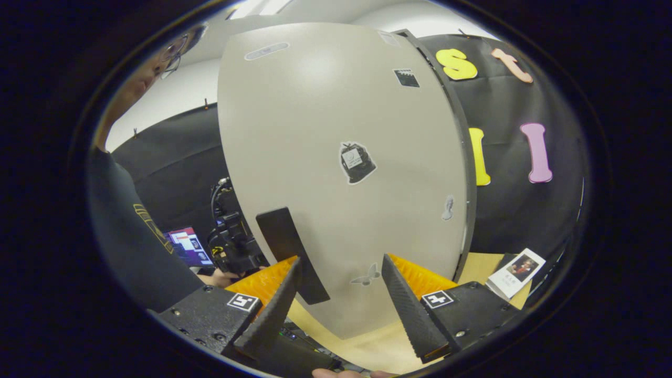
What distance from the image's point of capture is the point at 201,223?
67.6 centimetres

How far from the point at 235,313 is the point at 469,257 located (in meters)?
0.84

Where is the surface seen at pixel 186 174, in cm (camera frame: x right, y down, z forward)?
(-73.7, -17.8, 61.8)

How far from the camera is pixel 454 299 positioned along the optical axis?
0.06 metres

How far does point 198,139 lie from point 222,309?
95.3 centimetres

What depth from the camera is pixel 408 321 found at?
0.07m

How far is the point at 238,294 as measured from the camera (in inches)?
2.86

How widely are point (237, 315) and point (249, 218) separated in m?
0.11

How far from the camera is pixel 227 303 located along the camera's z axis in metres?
0.06

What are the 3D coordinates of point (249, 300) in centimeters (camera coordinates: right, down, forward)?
(-4.4, 5.7, 7.1)

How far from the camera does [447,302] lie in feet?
0.20

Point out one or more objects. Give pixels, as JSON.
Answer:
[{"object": "black handle", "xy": [286, 252]}, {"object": "photo card", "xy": [517, 267]}]

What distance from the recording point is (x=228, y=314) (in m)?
0.05

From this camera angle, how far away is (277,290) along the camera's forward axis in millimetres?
95
